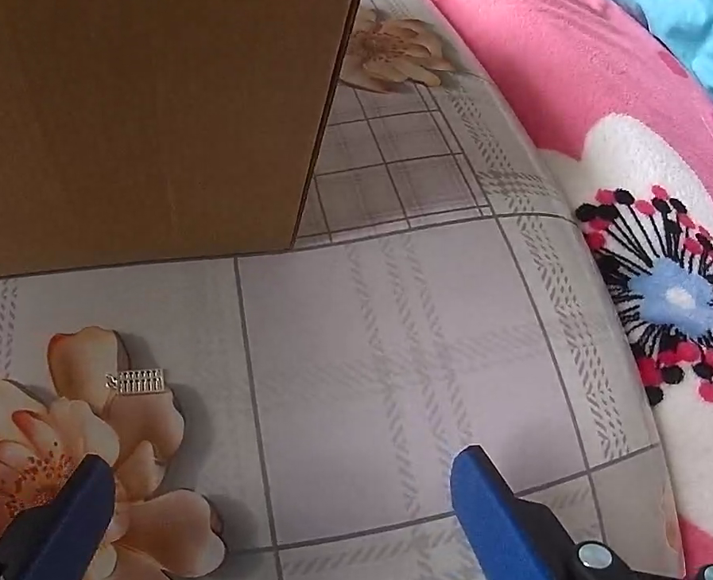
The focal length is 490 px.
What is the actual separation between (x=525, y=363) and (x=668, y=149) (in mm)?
182

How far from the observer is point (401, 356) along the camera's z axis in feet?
0.500

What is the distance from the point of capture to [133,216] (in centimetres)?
13.1

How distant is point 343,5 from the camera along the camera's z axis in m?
0.090

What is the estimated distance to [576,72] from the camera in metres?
0.250

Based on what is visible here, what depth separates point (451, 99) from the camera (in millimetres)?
216

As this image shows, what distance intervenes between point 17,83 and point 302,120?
69 mm

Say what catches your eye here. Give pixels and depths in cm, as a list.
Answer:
- pink floral cover (603,68): 26.3 cm
- silver pendant (138,383): 13.3 cm
- table (412,315): 15.9 cm

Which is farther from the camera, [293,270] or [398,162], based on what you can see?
[398,162]

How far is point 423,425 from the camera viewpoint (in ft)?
0.465

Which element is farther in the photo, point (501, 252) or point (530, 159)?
point (530, 159)

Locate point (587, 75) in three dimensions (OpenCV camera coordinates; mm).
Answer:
(142, -129, 250)

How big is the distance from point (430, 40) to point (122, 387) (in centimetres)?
23.0

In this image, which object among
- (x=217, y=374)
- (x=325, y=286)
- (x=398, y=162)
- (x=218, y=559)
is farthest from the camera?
(x=398, y=162)

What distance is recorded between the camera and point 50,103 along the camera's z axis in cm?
8.7

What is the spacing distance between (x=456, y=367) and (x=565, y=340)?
0.138 ft

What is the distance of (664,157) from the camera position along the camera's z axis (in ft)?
0.731

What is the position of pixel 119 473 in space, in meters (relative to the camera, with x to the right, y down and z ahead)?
(-0.066, 0.051, 0.118)
